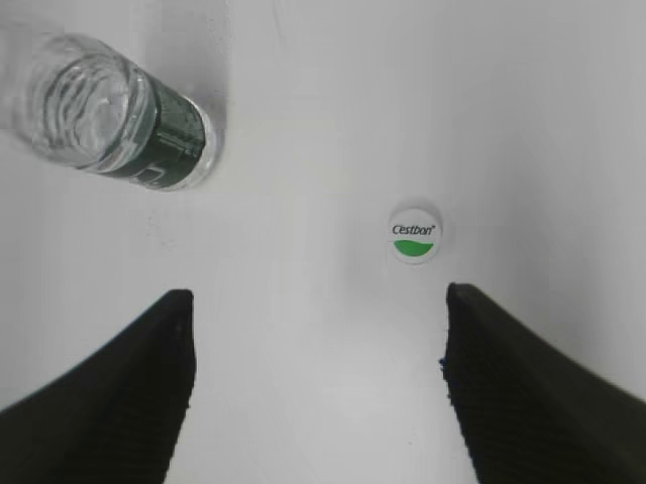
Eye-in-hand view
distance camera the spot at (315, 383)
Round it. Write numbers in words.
thirty centimetres
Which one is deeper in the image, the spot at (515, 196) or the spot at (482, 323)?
the spot at (515, 196)
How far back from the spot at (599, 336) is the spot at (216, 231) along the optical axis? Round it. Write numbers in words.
five centimetres
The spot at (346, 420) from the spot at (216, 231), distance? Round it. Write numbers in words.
fourteen centimetres
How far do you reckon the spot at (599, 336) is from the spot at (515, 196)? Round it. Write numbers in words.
nine centimetres
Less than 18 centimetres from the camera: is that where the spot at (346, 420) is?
no
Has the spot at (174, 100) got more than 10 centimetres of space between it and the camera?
yes
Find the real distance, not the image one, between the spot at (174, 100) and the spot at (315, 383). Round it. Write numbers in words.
eighteen centimetres
